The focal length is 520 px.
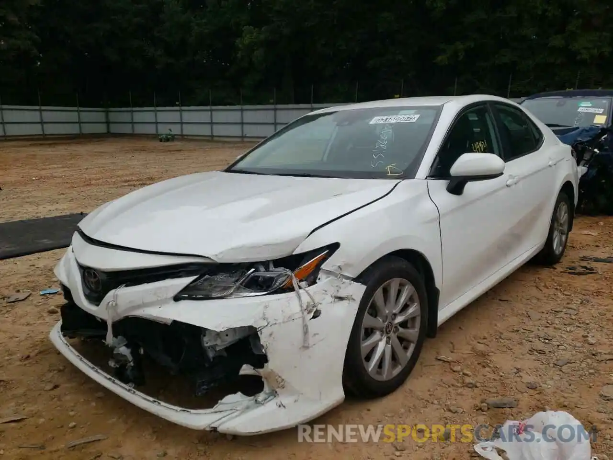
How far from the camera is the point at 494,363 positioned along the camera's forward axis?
297 centimetres

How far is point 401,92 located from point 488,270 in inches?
874

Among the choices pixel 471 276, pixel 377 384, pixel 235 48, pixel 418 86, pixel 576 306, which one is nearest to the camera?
pixel 377 384

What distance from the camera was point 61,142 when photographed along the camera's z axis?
2711 cm

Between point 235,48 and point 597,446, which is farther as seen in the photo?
point 235,48

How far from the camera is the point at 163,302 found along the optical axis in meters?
2.09

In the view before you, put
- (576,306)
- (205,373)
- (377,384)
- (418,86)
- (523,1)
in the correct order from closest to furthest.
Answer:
1. (205,373)
2. (377,384)
3. (576,306)
4. (523,1)
5. (418,86)

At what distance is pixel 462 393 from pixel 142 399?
1.59 metres

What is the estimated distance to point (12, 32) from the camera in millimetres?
29547

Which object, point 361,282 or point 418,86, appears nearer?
point 361,282

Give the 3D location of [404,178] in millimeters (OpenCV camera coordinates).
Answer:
(540, -286, 2844)

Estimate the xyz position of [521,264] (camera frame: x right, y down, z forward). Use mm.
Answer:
(1606, 256, 3857)

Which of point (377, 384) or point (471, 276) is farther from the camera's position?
point (471, 276)

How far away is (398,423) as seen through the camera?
7.91 ft

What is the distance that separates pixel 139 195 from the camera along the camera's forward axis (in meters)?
3.11

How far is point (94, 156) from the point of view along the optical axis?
18250mm

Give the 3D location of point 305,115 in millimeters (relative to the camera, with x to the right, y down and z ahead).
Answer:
(-10, -920, 4156)

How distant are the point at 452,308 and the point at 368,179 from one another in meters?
0.90

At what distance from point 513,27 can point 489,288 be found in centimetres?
2194

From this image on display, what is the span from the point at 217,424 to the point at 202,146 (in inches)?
875

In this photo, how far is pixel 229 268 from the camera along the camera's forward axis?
7.02ft

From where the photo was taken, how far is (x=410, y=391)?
8.77 ft

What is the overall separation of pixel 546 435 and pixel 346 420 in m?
0.86
